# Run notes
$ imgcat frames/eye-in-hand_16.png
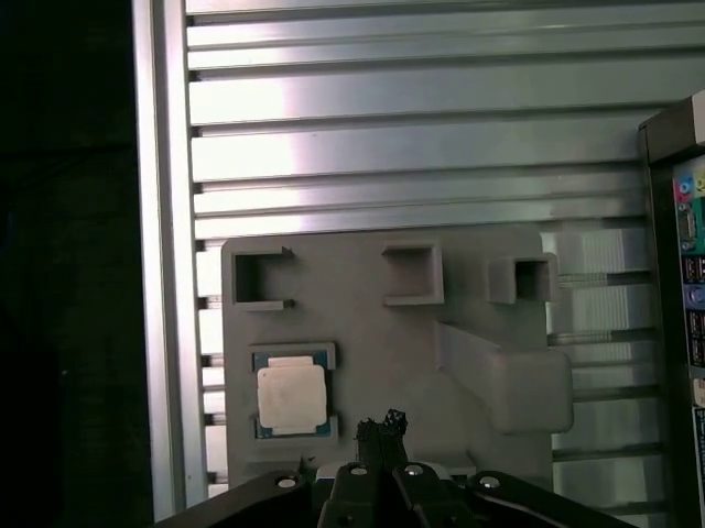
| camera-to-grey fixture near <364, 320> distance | 29.4 cm |
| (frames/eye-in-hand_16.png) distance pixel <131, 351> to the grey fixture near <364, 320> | 102.7 cm |
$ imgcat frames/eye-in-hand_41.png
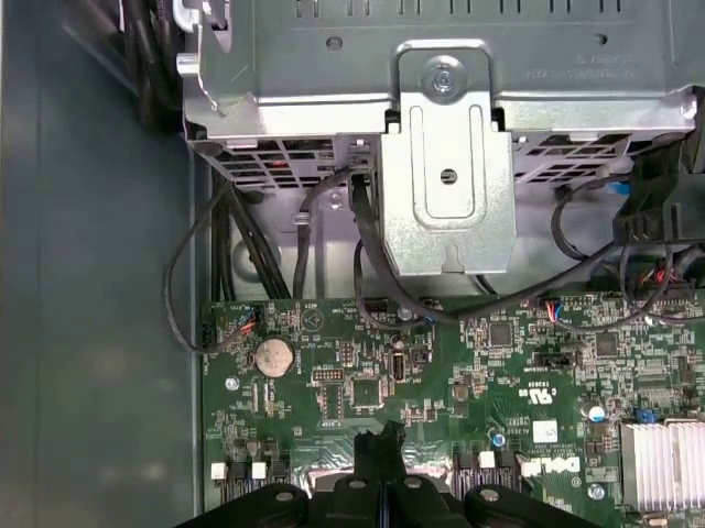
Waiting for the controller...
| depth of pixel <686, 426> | 23.1 cm |
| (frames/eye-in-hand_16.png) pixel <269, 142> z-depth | 30.3 cm |
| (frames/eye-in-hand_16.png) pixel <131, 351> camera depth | 112.4 cm |
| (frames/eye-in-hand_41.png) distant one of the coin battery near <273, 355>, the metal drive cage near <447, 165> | The coin battery |
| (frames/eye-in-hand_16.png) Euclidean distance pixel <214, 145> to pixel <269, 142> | 3.9 cm |
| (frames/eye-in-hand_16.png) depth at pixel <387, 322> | 29.4 cm |
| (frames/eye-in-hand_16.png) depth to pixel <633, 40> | 30.6 cm |
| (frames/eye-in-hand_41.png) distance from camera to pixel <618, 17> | 16.3 cm |
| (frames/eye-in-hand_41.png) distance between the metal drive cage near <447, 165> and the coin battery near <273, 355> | 13.5 cm |
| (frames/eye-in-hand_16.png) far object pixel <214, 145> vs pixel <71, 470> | Pixel <71, 470> |
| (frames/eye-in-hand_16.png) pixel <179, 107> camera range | 30.3 cm |
